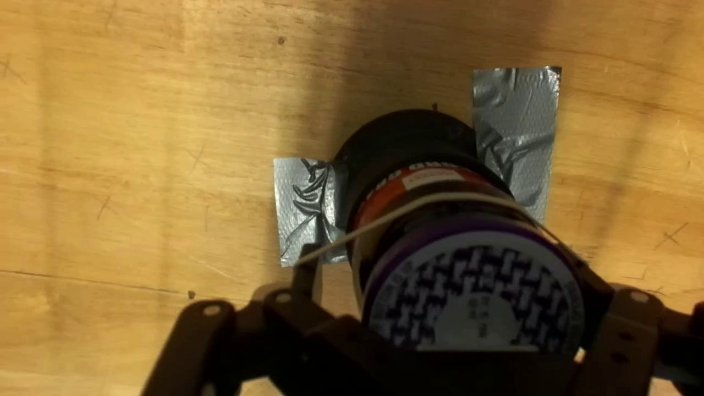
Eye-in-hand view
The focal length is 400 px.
**Question:** The point at <93, 133> is how far from the camera?
**Answer:** 232 millimetres

**Question:** In this picture, how far from the camera is the point at <180, 219>?
**Answer:** 247 millimetres

**Question:** Tell me the distance between the point at <221, 123> and the point at <59, 208>.
**Answer:** 115 millimetres

**Question:** Estimate the real-world distance between the point at <20, 321> and the point at <200, 230>.
**Answer:** 140 millimetres

**Question:** What distance is there between the point at <93, 133> and the point at <180, 219>?
**Answer:** 68 millimetres

**Question:** Could you estimate how far the point at <133, 278> is from the camera?
**Answer:** 258 millimetres

**Question:** I'd like the distance from the camera to the point at <200, 230>.
**Answer:** 249 millimetres

**Question:** How far does the point at <59, 208> lie from the point of view of this shot?
**Answer:** 244 millimetres

